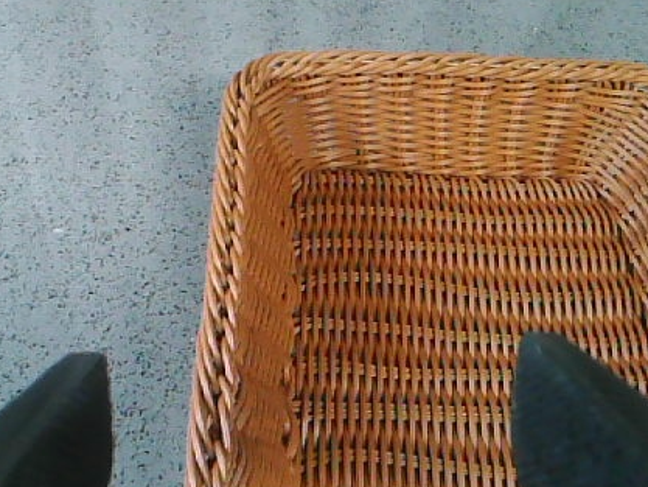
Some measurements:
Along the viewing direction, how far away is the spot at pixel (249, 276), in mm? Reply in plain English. In this image, the depth of the spot at pixel (249, 276) is roughly 323 mm.
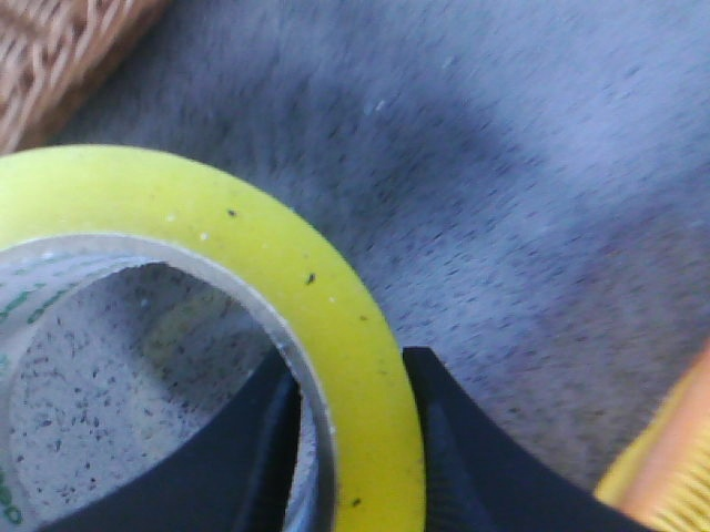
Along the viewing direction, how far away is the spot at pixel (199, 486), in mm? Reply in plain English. In this image, the depth of the spot at pixel (199, 486) is roughly 64 mm.
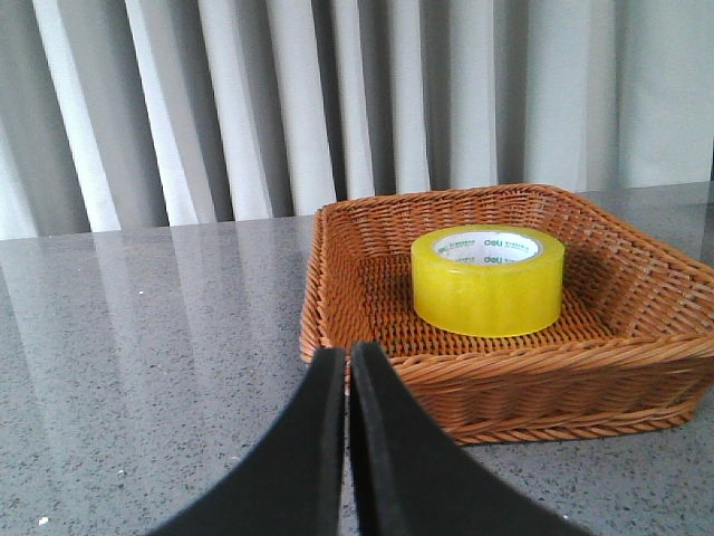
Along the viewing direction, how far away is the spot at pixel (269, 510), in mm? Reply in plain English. In this image, the depth of the spot at pixel (269, 510) is roughly 61 mm.
